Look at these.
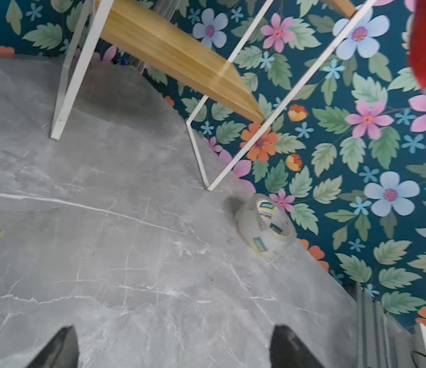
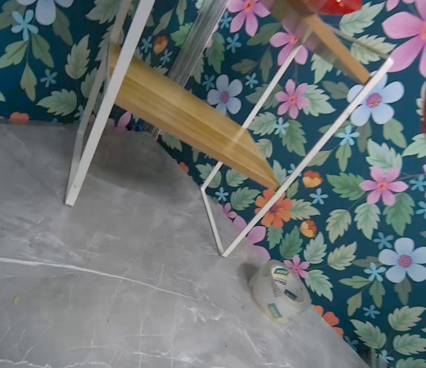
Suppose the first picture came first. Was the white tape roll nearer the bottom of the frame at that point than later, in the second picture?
No

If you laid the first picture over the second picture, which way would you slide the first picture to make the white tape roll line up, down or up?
Down

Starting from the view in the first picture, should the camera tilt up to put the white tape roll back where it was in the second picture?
Yes

